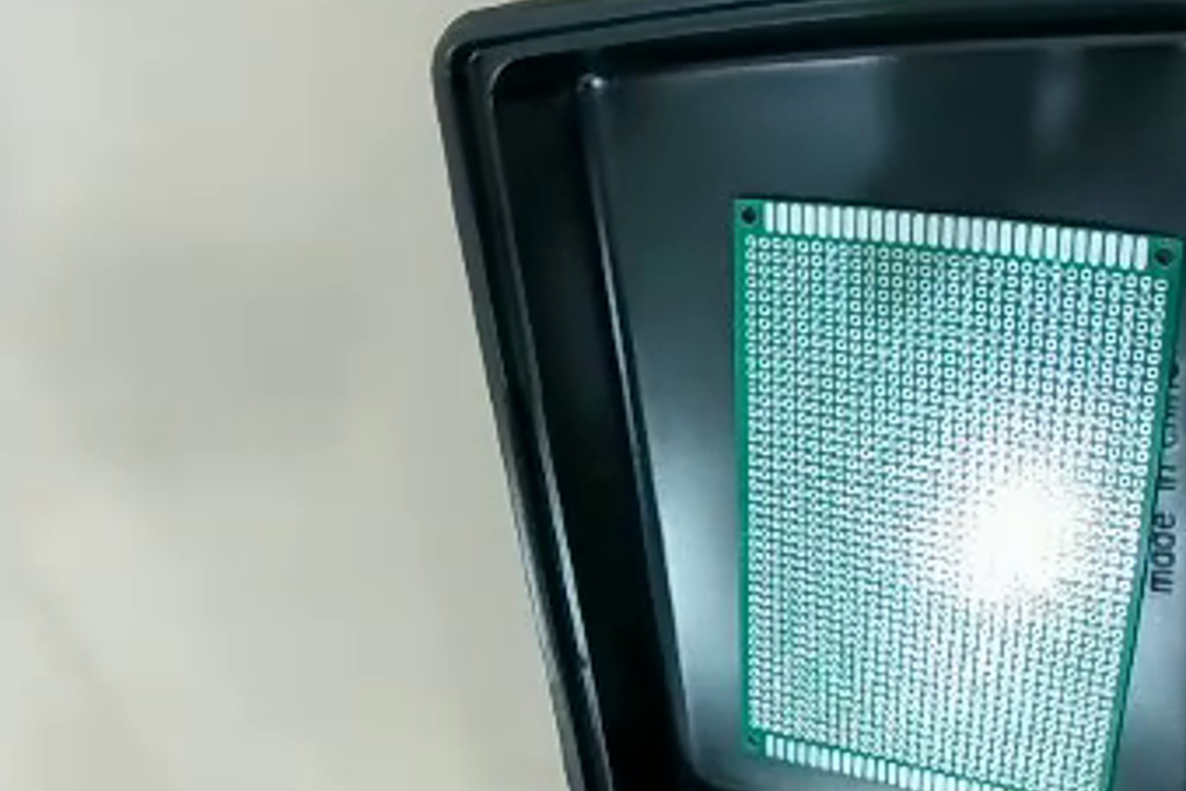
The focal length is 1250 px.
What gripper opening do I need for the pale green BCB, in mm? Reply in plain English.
80 millimetres wide.
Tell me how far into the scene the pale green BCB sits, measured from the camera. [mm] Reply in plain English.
The pale green BCB sits about 229 millimetres away.
